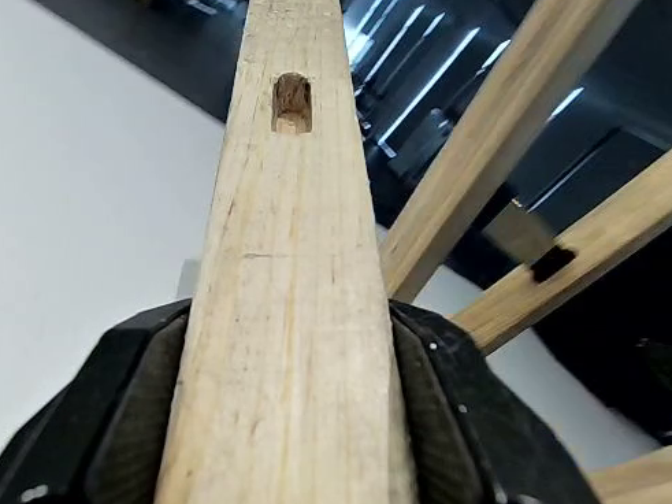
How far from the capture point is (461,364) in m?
0.066

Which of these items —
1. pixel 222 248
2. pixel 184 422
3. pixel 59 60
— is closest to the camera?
pixel 184 422

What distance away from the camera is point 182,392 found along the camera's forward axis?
0.068 metres

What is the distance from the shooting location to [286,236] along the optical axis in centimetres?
9.6

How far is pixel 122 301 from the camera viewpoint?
0.192m

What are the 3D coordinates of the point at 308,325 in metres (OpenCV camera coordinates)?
(-0.005, 0.014, 0.080)

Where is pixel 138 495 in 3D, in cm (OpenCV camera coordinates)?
(-2.9, 3.6, 5.7)

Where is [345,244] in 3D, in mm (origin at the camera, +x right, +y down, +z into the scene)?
(2, -2, 95)

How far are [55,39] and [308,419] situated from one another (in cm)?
44.2

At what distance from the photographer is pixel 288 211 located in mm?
101

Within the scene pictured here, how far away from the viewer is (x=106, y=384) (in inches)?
2.28

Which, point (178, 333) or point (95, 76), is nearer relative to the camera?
point (178, 333)

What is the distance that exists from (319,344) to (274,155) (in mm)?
59

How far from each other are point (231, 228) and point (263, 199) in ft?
0.039

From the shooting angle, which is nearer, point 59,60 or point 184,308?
point 184,308

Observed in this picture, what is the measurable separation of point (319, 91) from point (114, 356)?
9.8 cm

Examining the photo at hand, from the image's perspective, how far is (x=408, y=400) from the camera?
0.072 m

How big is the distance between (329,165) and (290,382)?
6.1cm

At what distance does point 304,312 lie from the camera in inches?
3.21

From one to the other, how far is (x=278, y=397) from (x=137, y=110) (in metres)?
0.376

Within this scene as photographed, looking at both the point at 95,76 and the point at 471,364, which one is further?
the point at 95,76

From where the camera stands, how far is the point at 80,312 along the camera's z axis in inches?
6.77

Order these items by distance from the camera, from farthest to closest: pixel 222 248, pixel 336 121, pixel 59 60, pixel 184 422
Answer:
pixel 59 60 → pixel 336 121 → pixel 222 248 → pixel 184 422
